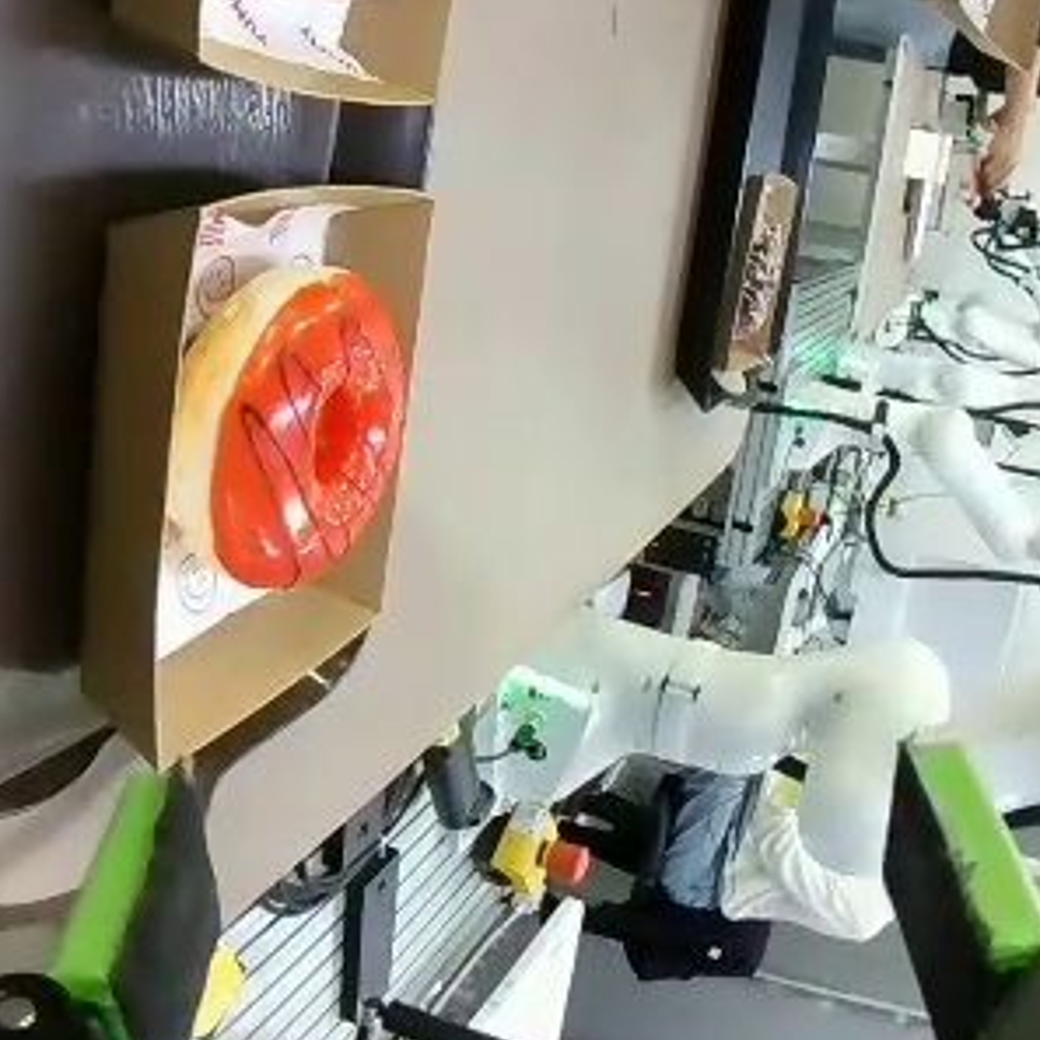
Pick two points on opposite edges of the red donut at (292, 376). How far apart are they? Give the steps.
Actual size ≈ 9.0 cm
Opposite edges: (274, 588), (301, 267)
Size in pixels = sqrt((301 - 274)^2 + (588 - 267)^2) = 322 px
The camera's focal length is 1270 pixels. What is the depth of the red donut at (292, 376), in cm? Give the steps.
Distance from the camera = focal length * actual size / size in pixels = 1270 * 9.0 / 322 = 35.5 cm
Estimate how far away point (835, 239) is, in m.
2.44
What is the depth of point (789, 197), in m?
0.97
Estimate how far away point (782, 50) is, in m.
0.99
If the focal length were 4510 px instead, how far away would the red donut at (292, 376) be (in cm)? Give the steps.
Distance from the camera = focal length * actual size / size in pixels = 4510 * 9.0 / 322 = 126.1 cm
